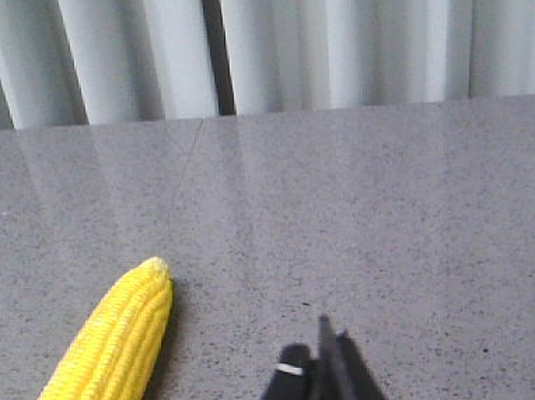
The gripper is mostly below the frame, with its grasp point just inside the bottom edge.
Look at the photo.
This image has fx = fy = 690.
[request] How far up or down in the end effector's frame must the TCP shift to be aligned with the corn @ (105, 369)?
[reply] down 14.6 centimeters
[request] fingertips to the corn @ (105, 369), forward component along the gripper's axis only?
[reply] about 22.5 centimeters
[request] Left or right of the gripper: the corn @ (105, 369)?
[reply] left
